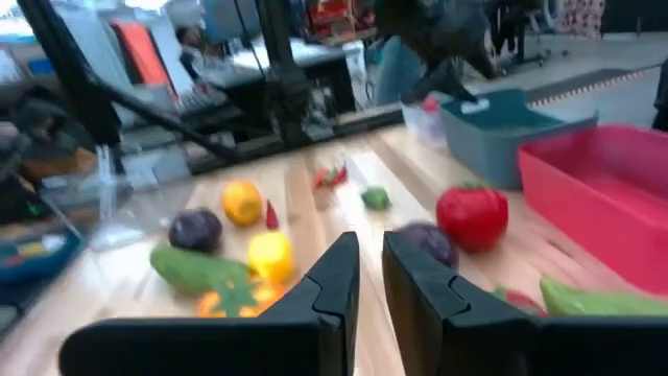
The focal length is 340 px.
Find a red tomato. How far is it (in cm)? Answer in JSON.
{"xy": [472, 208], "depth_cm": 31.1}
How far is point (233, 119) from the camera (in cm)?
101.8
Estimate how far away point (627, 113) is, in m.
2.541
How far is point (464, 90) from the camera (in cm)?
49.2
